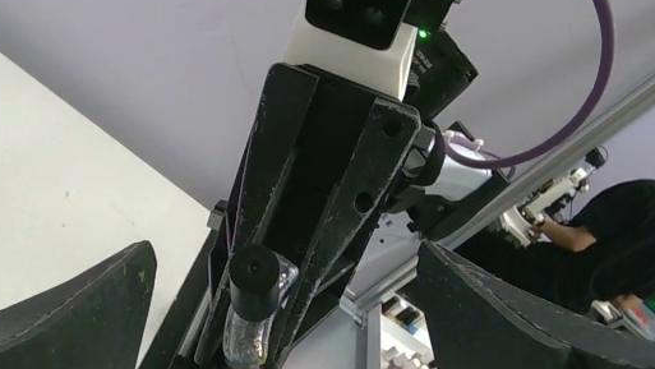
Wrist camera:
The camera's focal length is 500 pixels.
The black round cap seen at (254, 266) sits 15.2 centimetres from the camera.
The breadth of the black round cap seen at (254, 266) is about 1.4 centimetres.
